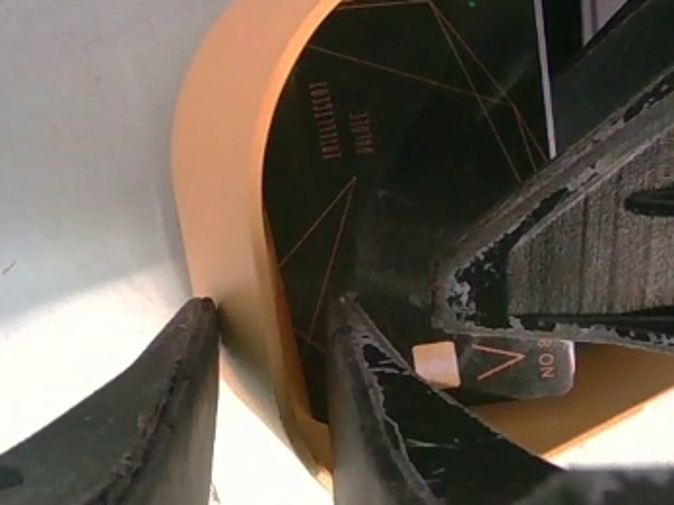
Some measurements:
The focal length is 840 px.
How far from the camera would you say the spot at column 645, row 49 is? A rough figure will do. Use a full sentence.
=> The range from the camera to the spot at column 645, row 49 is 15 centimetres.
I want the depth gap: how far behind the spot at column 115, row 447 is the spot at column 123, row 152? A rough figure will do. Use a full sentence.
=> The depth of the spot at column 123, row 152 exceeds that of the spot at column 115, row 447 by 7 centimetres.
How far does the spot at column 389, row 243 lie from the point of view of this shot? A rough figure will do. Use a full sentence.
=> The spot at column 389, row 243 has a depth from the camera of 17 centimetres.
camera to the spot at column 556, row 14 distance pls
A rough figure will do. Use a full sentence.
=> The depth of the spot at column 556, row 14 is 17 centimetres.
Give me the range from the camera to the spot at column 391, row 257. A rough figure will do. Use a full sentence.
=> In this image, the depth of the spot at column 391, row 257 is roughly 17 centimetres.
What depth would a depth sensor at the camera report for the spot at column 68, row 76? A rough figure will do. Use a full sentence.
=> Measured from the camera, the spot at column 68, row 76 is 14 centimetres away.
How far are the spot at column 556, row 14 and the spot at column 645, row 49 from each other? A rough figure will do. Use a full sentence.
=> The spot at column 645, row 49 lies at a distance from the spot at column 556, row 14 of about 3 centimetres.
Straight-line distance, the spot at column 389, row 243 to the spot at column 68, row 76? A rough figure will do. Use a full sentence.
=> The segment joining the spot at column 389, row 243 and the spot at column 68, row 76 has a length of 7 centimetres.
